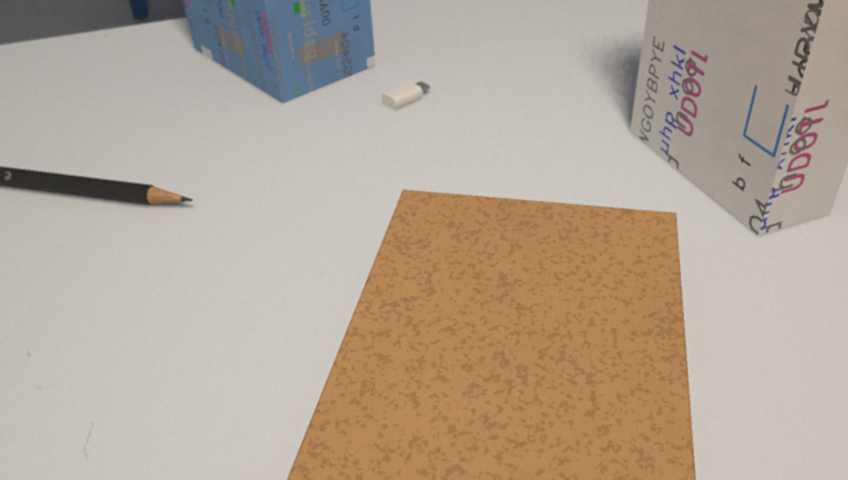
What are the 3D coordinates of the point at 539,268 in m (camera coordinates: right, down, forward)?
(0.039, 0.010, 0.267)

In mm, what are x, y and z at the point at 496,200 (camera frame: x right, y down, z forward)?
(28, -15, 300)

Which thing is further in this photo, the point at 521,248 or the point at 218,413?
the point at 521,248

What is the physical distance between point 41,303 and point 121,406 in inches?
2.70

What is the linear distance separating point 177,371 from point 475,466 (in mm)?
114

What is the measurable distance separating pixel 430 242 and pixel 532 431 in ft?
0.292

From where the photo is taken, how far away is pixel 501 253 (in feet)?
0.900

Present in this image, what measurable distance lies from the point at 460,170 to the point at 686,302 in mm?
120

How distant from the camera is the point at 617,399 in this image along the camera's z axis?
0.221 m

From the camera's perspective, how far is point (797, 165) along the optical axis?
29.2 centimetres

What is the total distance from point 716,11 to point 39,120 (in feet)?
1.085

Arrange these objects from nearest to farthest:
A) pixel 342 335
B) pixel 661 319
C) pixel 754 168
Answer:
pixel 661 319 < pixel 342 335 < pixel 754 168

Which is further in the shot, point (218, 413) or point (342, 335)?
point (342, 335)

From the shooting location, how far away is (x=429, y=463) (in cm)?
20.7

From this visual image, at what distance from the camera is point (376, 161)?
14.28 inches

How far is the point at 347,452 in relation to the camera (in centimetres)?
21.1

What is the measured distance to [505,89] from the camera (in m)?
0.414

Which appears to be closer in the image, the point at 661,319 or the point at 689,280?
the point at 661,319

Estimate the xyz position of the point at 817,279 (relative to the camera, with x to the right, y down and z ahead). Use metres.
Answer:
(0.144, 0.014, 0.287)

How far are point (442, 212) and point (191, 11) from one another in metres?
0.240

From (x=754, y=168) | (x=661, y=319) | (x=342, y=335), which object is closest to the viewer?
(x=661, y=319)

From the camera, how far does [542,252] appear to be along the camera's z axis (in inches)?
10.78

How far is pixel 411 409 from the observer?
8.71 inches
